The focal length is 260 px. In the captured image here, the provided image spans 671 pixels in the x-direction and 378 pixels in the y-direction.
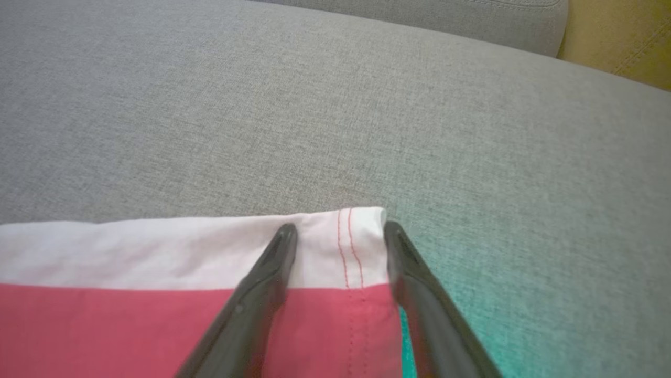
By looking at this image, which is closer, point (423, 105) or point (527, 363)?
point (527, 363)

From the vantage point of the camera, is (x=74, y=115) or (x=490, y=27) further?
(x=490, y=27)

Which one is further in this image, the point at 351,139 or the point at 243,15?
the point at 243,15

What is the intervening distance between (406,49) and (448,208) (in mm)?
119

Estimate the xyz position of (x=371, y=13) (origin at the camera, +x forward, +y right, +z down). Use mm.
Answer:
(311, 44, -240)

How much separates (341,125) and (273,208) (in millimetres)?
57

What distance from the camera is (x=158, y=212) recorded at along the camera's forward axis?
0.114 m

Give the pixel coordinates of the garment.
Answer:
(131, 315)

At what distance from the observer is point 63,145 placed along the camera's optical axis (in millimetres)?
130

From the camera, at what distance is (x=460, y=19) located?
298 millimetres

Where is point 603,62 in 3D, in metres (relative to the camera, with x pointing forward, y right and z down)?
(0.287, 0.317, -0.175)

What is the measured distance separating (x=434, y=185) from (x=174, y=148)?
0.128 meters

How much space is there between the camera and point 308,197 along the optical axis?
115 mm

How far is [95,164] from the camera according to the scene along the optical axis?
0.125 meters

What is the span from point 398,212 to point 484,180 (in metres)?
0.045

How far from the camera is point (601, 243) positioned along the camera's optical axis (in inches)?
4.20

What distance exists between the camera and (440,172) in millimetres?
121

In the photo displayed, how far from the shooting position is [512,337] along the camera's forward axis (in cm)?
9.1

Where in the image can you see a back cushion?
(419, 20)
